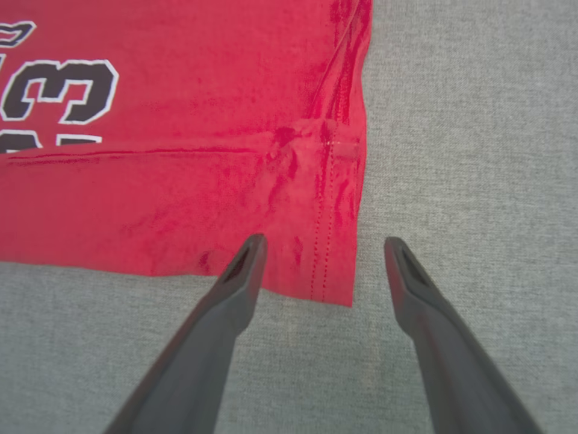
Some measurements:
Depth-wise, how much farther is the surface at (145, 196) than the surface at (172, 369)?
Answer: around 100 mm
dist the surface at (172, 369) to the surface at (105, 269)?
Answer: around 124 mm
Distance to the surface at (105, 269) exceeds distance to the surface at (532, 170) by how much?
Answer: around 31 mm
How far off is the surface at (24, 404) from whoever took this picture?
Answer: around 166 mm
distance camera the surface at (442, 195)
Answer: around 134 mm
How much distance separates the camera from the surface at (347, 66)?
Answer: around 150 mm
